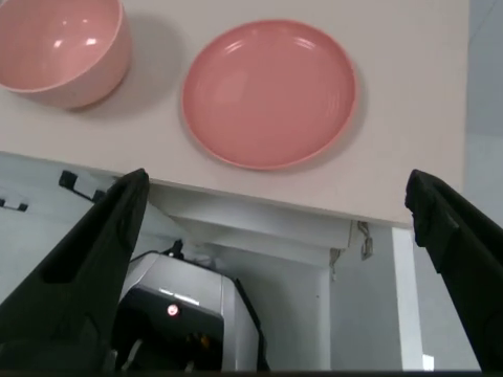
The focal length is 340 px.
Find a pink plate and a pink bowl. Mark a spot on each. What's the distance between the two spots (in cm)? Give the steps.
Pink plate: at (270, 84), depth ≈ 36.2 cm
Pink bowl: at (56, 42), depth ≈ 38.7 cm
Offset in the image plane ≈ 24.9 cm
Depth offset = 38.7 - 36.2 = 2.5 cm
Distance = √(offset in the image plane² + depth offset²) = √(24.9² + 2.5²) = 25.0 cm
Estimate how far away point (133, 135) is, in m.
0.366
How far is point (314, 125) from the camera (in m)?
0.338
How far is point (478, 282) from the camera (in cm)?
8.4
